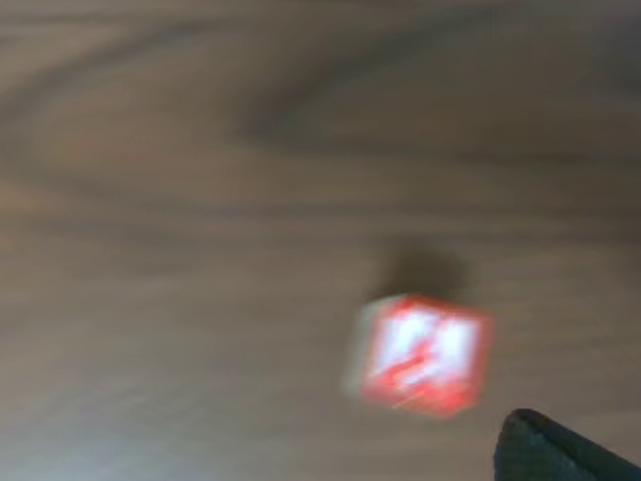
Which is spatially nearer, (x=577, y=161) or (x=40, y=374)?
(x=40, y=374)

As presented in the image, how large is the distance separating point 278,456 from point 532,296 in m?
0.106

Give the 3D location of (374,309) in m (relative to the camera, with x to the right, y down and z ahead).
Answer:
(0.018, 0.025, 0.234)

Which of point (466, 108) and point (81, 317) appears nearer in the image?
point (81, 317)

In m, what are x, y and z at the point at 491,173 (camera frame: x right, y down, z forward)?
(0.060, -0.025, 0.245)

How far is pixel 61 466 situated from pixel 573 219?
0.668 feet

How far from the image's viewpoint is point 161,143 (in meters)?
0.231

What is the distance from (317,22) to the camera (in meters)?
0.244

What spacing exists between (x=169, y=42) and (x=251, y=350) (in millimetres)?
121

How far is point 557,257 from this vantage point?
245 millimetres

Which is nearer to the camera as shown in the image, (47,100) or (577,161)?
(47,100)

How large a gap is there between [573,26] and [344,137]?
0.095 m

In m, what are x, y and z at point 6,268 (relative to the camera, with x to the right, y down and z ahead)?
(-0.116, 0.011, 0.219)

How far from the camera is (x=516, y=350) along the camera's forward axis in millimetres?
239

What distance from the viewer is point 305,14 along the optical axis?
9.59 inches

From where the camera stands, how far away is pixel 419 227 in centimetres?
24.0

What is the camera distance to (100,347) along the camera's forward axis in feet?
0.724

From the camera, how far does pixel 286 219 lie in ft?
0.768

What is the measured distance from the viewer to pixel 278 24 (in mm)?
242

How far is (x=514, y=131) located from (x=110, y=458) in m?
0.188

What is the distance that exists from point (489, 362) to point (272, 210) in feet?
0.305
